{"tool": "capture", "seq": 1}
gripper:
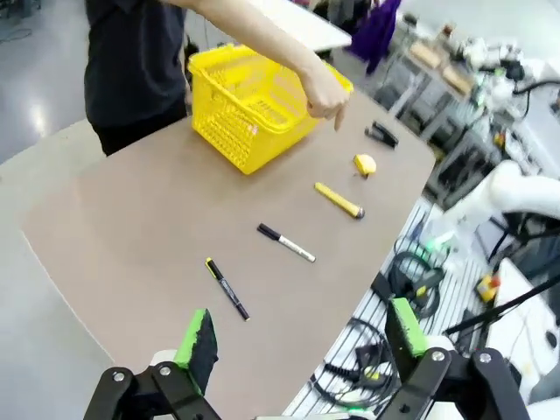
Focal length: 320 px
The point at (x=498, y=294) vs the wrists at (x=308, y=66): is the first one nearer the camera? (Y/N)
N
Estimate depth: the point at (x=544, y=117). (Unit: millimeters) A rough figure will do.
The point at (x=544, y=117) sits about 1746 millimetres away.
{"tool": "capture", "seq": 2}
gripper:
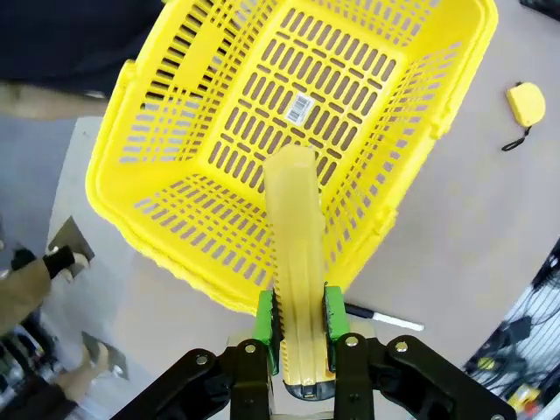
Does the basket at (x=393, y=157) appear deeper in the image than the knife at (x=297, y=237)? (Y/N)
Y
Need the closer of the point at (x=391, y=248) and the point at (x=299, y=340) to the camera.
The point at (x=299, y=340) is closer.
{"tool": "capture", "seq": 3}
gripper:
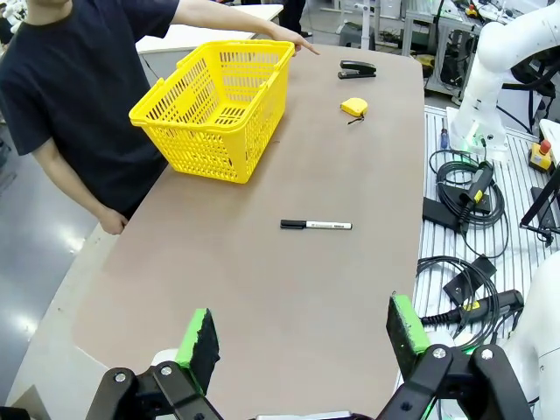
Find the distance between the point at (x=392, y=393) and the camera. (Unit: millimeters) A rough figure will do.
Estimated at 411 millimetres.
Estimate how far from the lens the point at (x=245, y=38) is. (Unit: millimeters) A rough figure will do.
About 1212 millimetres from the camera.
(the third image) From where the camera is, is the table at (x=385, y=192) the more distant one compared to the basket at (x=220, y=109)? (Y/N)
N
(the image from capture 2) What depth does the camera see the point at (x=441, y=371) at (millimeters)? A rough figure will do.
It's 81 millimetres away.
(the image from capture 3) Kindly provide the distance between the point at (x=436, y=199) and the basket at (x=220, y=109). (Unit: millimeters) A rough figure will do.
Around 646 millimetres, point to point.
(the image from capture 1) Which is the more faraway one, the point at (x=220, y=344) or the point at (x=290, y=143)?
Probably the point at (x=290, y=143).
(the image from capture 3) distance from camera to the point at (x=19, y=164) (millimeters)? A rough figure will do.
It's roughly 2425 millimetres from the lens.
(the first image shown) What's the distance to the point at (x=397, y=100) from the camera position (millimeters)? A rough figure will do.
It's 2594 millimetres away.
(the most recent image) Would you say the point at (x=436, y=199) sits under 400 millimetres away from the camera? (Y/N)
N
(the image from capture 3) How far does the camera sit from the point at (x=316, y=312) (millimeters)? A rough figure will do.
Close to 503 millimetres.
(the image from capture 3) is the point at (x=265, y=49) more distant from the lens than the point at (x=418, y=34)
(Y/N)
N
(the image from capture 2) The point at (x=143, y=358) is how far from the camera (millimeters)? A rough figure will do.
Looks like 571 millimetres.
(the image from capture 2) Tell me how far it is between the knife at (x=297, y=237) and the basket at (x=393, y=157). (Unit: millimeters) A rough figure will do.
approx 170 millimetres
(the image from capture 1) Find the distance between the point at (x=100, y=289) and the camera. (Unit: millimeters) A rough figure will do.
Roughly 465 millimetres from the viewpoint.
